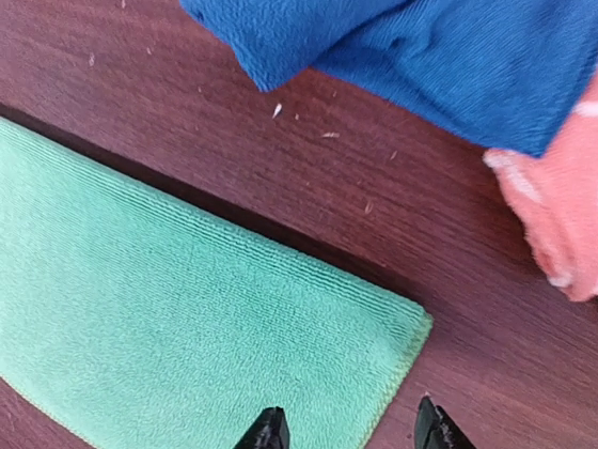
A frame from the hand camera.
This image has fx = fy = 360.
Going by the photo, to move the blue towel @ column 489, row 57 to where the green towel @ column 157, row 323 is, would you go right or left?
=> left
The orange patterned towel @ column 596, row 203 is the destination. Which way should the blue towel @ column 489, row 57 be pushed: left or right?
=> right
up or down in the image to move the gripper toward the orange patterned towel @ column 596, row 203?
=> up
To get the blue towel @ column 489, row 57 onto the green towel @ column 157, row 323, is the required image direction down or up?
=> down
